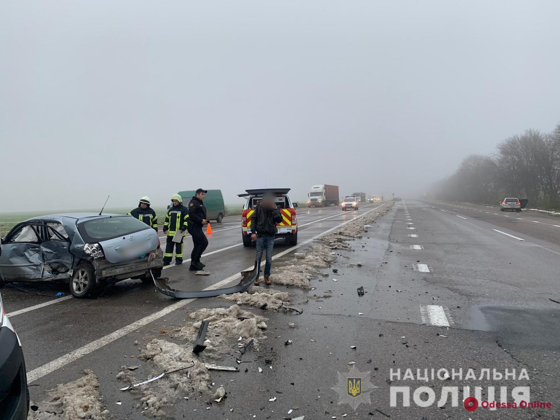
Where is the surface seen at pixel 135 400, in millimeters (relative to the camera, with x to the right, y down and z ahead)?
(-1278, 1680, 3223)

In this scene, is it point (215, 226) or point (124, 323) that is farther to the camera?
point (215, 226)

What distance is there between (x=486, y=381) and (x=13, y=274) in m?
7.83

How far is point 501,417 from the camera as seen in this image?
2910 mm

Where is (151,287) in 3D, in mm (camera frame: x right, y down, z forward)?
(-2556, 1546, 7262)

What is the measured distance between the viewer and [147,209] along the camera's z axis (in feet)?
32.3

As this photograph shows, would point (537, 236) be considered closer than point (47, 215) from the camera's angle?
No

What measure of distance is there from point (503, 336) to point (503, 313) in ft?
3.38

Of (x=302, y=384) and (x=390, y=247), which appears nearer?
(x=302, y=384)

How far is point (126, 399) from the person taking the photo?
324 cm

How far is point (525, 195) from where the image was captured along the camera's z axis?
182ft

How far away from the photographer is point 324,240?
13.8 m

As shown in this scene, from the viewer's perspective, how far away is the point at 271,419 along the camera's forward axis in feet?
9.55

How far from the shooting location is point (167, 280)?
22.6 ft

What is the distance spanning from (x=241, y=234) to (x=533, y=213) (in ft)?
112

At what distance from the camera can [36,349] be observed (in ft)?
14.2

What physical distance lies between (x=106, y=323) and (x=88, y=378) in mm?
1728

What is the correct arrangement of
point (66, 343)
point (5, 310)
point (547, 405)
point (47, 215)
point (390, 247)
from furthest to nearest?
point (390, 247) → point (47, 215) → point (5, 310) → point (66, 343) → point (547, 405)

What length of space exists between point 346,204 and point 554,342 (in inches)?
1585

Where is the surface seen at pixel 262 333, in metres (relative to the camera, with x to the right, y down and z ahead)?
(-0.23, 1.58, 4.67)

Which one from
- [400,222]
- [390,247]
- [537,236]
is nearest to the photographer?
[390,247]

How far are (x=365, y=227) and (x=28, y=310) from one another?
16.1 metres

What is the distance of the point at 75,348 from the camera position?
14.2 feet
